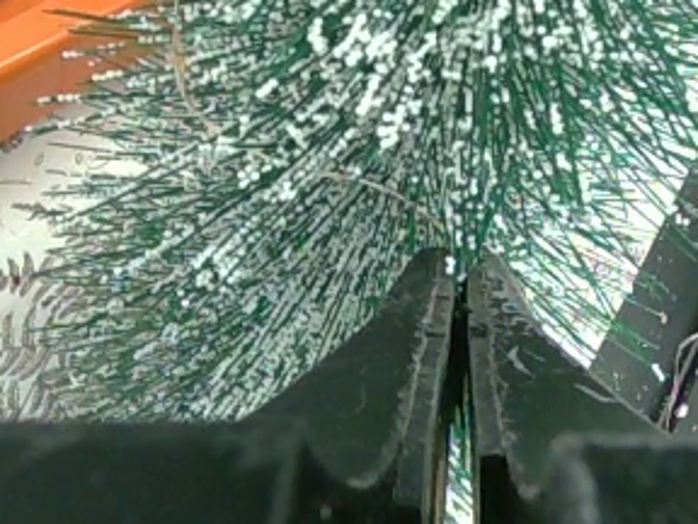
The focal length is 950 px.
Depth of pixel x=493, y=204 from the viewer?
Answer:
0.145 metres.
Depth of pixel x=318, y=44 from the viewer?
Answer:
0.131 metres.
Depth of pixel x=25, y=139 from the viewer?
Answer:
0.406 metres.
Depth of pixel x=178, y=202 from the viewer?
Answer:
0.162 metres.
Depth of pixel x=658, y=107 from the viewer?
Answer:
0.141 metres.
